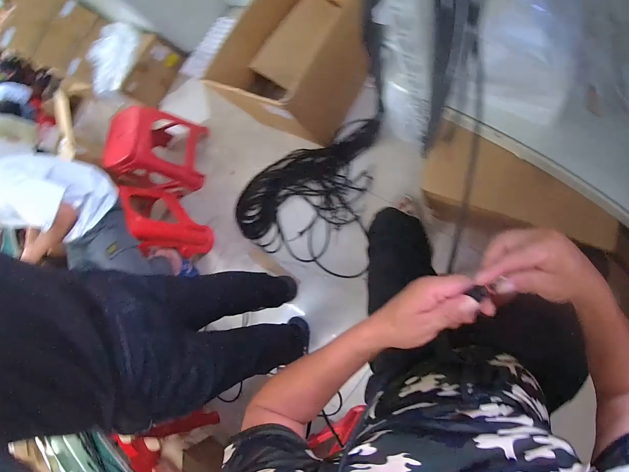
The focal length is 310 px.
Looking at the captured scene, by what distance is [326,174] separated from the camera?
3.846 feet

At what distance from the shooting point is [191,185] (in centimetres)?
140.8

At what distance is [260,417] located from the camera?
13.08 inches

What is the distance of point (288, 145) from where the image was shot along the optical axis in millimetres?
1237

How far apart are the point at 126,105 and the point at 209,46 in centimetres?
59.3

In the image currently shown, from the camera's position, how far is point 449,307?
0.841 feet

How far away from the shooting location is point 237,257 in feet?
4.18

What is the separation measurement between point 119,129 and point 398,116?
1092mm

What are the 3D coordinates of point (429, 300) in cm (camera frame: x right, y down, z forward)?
(10.4, 6.0, 26.9)

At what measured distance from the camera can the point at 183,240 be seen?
1.20 metres

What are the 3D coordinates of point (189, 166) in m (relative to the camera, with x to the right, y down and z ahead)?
(-0.565, -0.303, 1.301)

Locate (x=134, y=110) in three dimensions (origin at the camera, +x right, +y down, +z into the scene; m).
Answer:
(-0.731, -0.487, 1.036)

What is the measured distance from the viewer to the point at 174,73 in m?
1.53

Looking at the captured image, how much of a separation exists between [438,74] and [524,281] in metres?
0.33

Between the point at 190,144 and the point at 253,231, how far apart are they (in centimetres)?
52.1

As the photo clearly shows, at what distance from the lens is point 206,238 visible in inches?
50.55

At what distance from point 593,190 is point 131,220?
1414mm
